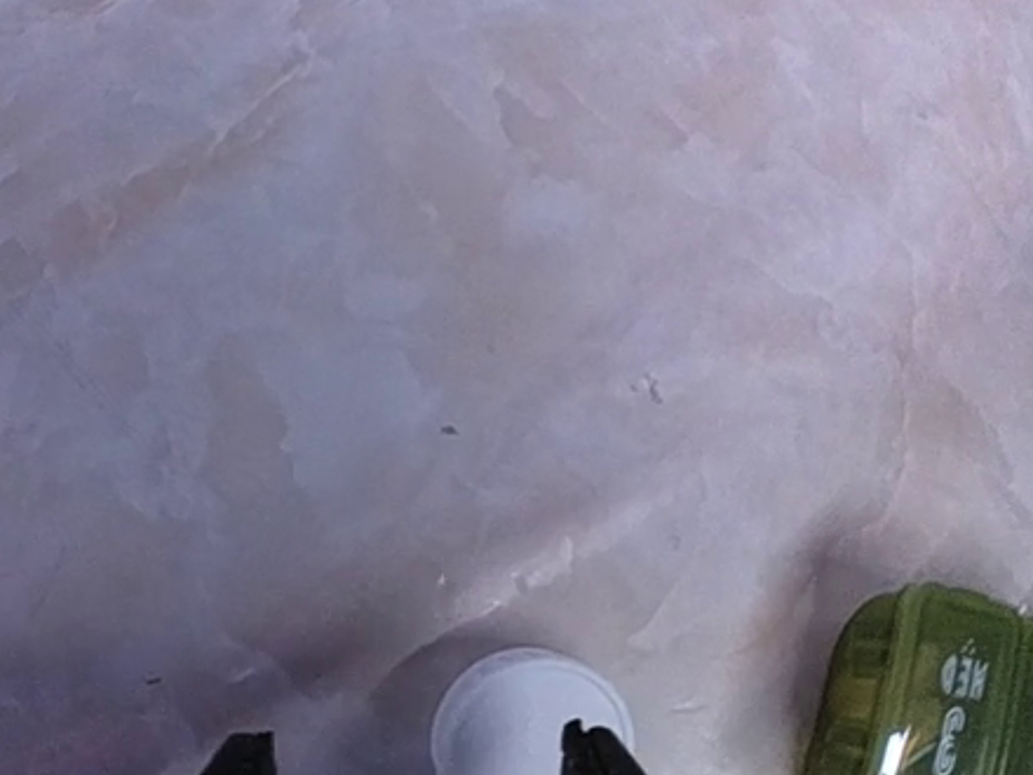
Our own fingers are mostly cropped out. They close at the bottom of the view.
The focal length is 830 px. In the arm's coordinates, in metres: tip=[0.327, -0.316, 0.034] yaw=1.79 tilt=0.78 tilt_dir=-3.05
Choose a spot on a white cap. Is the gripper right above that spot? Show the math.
White cap: pixel (503, 717)
Spot straight below the gripper: (396, 737)
Gap right in the picture ~ 0.017 m
Gap up in the picture ~ 0.003 m
Picture right, in the arm's axes = (cos(yaw), sin(yaw)) = (cos(1.79), sin(1.79)) = (-0.217, 0.976)
Picture up, in the arm's axes = (-sin(yaw), cos(yaw)) = (-0.976, -0.217)
Move = gap right * picture right + gap up * picture up = 0.017 * (-0.217, 0.976) + 0.003 * (-0.976, -0.217) = (-0.007, 0.016) m
Goal = tip + move = (0.327, -0.316) + (-0.007, 0.016) = (0.320, -0.300) m
Length of the move = sqrt((-0.007)**2 + 0.016**2) = 0.017 m
Lined up (within 0.02 m)? 0.017 < 0.02, so yes
